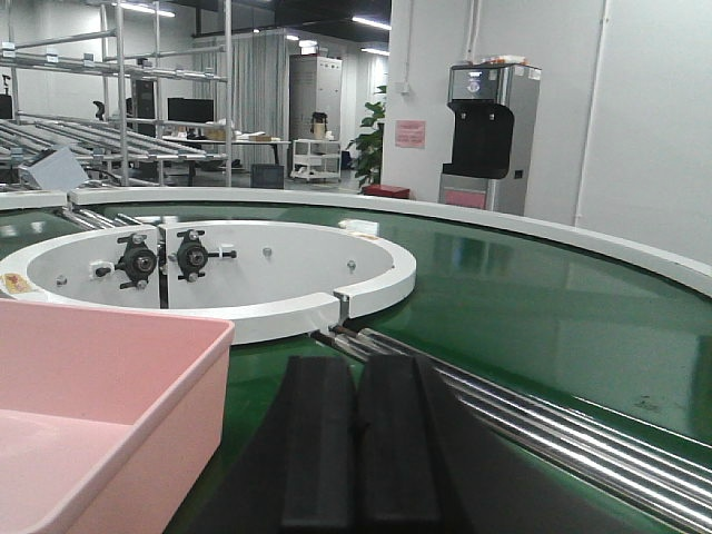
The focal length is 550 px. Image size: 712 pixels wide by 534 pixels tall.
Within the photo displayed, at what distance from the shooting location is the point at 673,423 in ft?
1.698

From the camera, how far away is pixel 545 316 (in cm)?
79.6

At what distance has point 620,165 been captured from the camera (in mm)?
2970

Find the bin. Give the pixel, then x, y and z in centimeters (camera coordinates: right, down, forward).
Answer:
(90, 389), at (-21.8, 11.6, 46.0)

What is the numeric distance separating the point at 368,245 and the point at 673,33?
8.310ft

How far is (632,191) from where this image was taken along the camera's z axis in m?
2.951

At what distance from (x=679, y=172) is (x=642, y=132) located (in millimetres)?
275

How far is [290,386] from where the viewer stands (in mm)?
100

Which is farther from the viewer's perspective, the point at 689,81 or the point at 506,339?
the point at 689,81

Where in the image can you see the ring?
(279, 317)

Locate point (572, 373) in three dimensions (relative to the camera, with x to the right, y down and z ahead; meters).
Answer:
(0.243, 0.138, 0.615)

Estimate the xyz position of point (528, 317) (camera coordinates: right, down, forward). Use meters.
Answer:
(0.250, 0.097, 0.787)

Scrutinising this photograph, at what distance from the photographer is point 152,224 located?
3.617ft

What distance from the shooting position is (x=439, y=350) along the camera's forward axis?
2.157 feet

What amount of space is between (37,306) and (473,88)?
284.6cm

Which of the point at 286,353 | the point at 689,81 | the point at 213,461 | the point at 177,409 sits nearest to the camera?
the point at 177,409

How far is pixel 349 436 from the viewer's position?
88mm

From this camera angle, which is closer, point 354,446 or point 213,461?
point 354,446

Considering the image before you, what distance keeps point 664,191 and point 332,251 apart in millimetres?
2419
